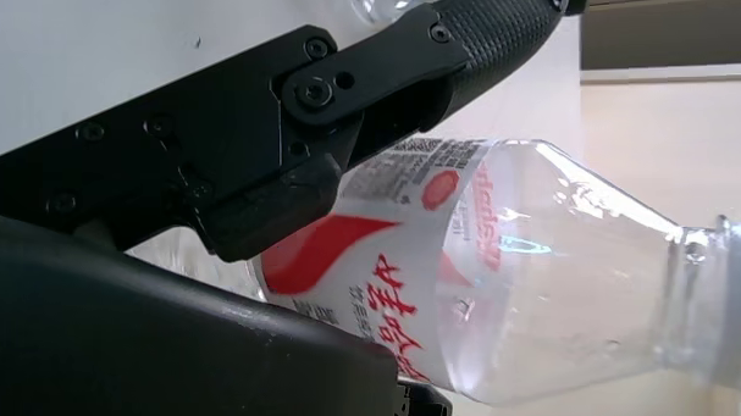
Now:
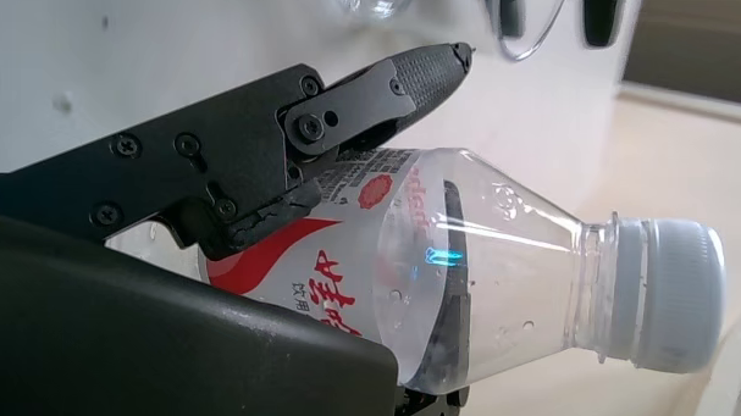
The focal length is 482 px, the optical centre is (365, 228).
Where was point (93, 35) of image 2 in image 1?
[184, 51]
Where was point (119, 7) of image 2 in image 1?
[200, 24]
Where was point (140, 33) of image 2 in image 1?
[218, 46]
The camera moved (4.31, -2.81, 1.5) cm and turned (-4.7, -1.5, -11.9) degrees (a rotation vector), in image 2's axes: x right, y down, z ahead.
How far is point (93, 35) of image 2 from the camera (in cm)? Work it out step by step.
Same point in image 1: (184, 51)
Lens distortion: small
Without the rotation = (184, 51) rotated by (4.7, 1.5, 11.9) degrees = (237, -27)
Shift in x = 237 − 93 = 144 px
Pixels from centre = 237 − 365 = -128 px
Depth = (focal length × move right − pixels from centre × move ahead) / shift = (482 × 4.31 − (-128) × 1.5) / 144 = (2077.42 − (-192)) / 144 = 2269.42 / 144 = 15.8 cm
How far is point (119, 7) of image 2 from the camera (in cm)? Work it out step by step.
Same point in image 1: (200, 24)
Lens distortion: small
Without the rotation = (200, 24) rotated by (4.7, 1.5, 11.9) degrees = (258, -52)
Shift in x = 258 − 119 = 139 px
Pixels from centre = 258 − 365 = -107 px
Depth = (focal length × move right − pixels from centre × move ahead) / shift = (482 × 4.31 − (-107) × 1.5) / 139 = (2077.42 − (-160.5)) / 139 = 2237.92 / 139 = 16.1 cm
